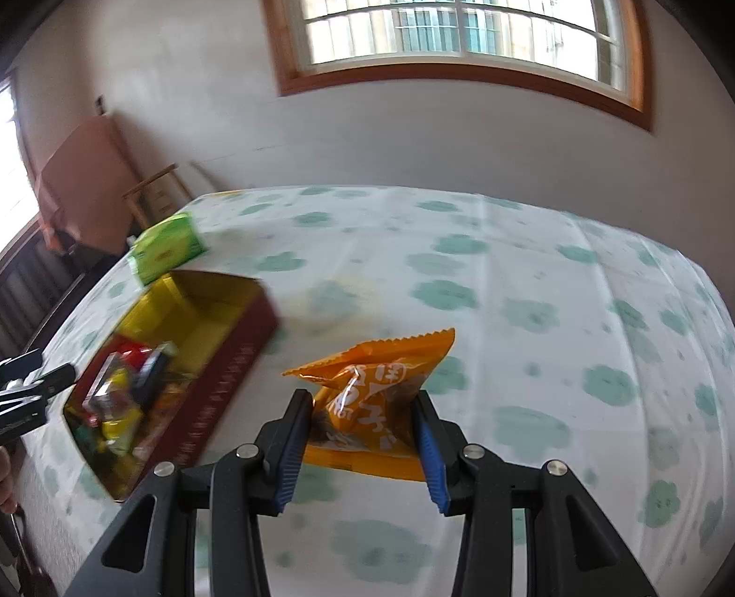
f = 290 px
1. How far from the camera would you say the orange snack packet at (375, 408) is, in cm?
9.6
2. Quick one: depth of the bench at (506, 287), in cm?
28.6
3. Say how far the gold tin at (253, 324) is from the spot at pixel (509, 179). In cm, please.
107.9
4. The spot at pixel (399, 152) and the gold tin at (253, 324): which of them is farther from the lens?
spot at pixel (399, 152)
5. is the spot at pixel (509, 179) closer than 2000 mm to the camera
Yes.
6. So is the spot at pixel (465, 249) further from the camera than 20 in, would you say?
No.
